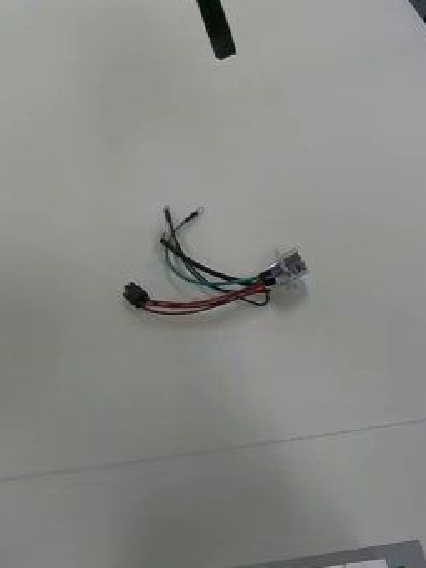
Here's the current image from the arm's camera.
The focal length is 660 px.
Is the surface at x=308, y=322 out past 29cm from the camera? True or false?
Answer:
true
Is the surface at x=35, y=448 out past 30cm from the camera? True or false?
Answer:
true
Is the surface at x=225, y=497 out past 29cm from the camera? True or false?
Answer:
true
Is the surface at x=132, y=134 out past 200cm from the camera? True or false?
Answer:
false
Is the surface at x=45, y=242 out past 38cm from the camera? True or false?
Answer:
true
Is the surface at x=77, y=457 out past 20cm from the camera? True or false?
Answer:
true
